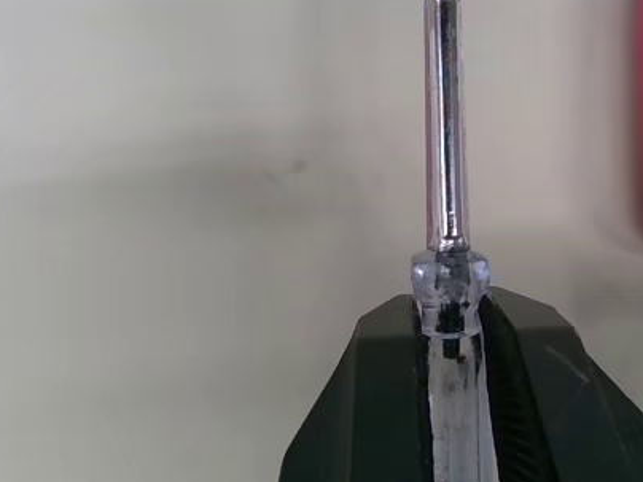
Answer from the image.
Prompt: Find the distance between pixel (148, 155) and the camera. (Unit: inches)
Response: Pixel (148, 155) sits about 5.4 in away.

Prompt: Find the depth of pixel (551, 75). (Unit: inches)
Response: That's 5.3 in.

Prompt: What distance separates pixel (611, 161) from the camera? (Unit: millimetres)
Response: It's 131 mm away.

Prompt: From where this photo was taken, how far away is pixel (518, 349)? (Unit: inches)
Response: 2.9 in or so.

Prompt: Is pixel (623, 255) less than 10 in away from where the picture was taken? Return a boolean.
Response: True

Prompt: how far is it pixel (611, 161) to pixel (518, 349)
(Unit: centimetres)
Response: I get 7.8 cm.

